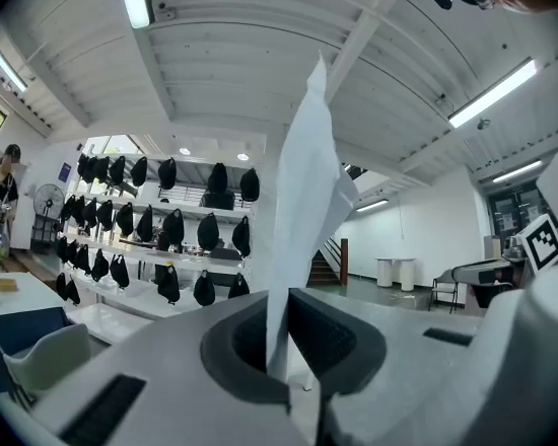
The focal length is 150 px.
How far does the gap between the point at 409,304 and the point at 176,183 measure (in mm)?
3906

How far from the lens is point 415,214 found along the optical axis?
2993 mm

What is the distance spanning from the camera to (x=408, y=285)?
2702 mm

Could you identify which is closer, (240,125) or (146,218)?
(146,218)

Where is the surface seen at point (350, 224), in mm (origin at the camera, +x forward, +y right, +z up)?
(5025, 2488, -69)

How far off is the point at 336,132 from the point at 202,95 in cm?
182.8

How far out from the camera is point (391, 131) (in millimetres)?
1641

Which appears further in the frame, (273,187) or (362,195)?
(362,195)

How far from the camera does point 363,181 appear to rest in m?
3.302

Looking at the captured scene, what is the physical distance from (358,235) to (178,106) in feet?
17.798

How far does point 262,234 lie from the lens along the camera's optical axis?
5.186ft

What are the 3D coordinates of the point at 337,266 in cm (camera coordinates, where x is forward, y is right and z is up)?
(419.8, 167.9, -126.5)

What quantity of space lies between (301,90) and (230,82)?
0.785 metres

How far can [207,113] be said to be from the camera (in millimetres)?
1664

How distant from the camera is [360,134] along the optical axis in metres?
1.834

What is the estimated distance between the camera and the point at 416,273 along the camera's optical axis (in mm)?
2807

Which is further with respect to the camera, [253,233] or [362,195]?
[362,195]
